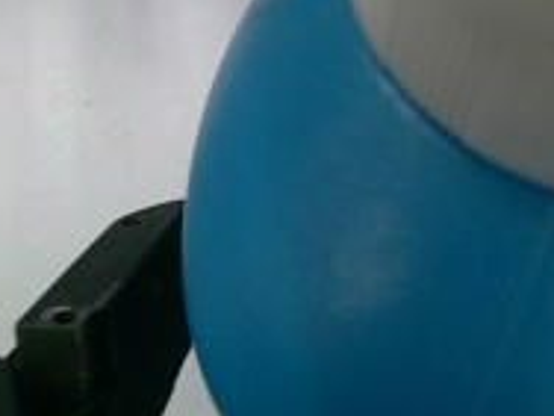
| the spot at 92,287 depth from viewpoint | 8 centimetres |
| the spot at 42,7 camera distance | 26 centimetres |
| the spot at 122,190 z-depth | 23 centimetres |
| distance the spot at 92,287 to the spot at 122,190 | 15 centimetres |
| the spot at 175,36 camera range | 25 centimetres |
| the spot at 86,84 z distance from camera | 25 centimetres |
